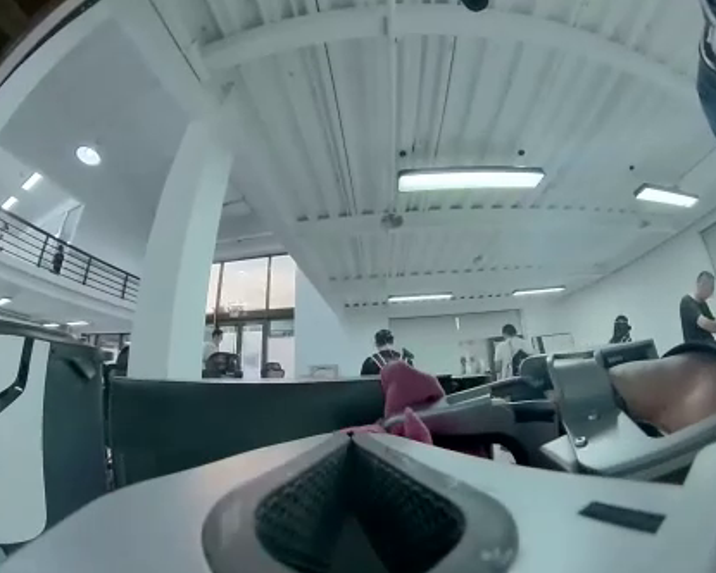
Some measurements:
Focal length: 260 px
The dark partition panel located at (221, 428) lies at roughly 198 mm from the camera.
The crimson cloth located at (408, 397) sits 176 mm from the camera.
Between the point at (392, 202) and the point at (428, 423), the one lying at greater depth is the point at (392, 202).
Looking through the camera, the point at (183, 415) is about 202 mm away.
